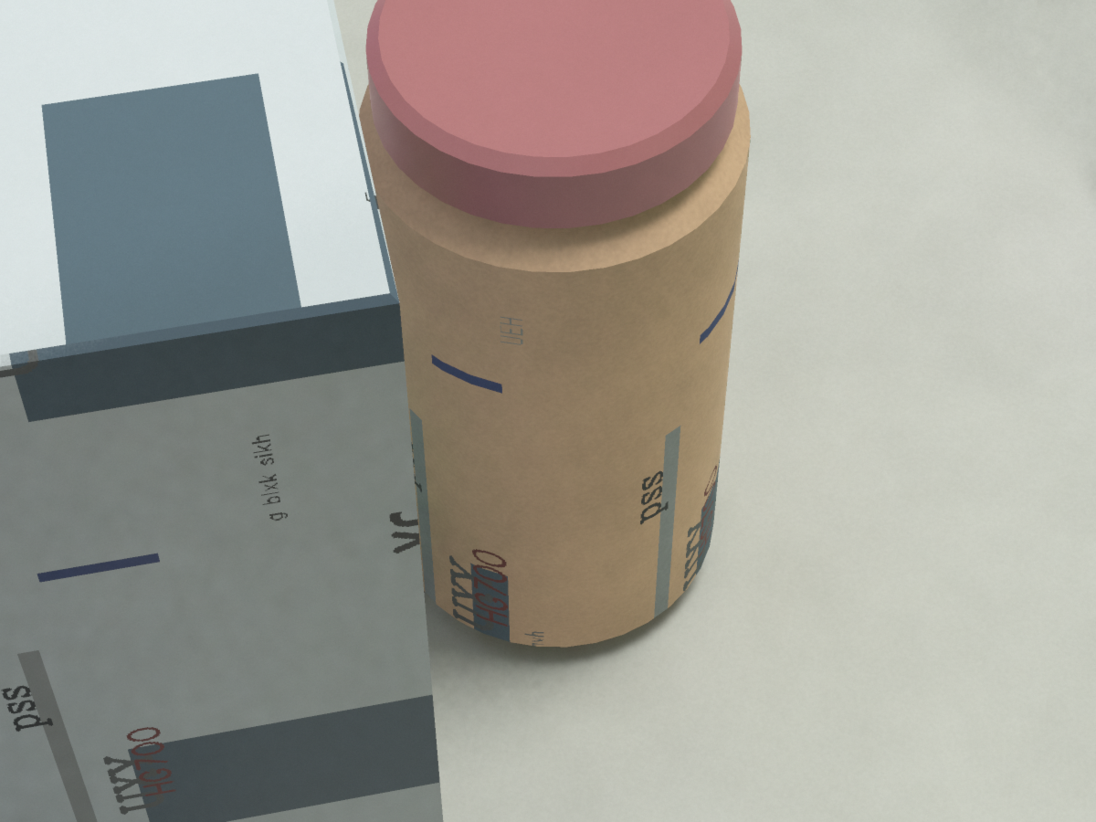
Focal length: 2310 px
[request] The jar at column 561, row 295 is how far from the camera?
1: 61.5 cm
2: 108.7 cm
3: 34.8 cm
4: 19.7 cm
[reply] 3
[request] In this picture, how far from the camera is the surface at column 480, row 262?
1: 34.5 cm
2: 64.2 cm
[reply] 1
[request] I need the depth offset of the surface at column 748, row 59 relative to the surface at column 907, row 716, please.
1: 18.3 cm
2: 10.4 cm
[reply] 2
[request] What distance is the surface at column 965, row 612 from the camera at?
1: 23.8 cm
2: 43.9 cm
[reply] 2
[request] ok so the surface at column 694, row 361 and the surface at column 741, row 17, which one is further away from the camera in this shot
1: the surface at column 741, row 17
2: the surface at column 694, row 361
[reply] 1
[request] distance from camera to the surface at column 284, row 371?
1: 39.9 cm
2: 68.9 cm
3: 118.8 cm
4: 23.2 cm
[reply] 4
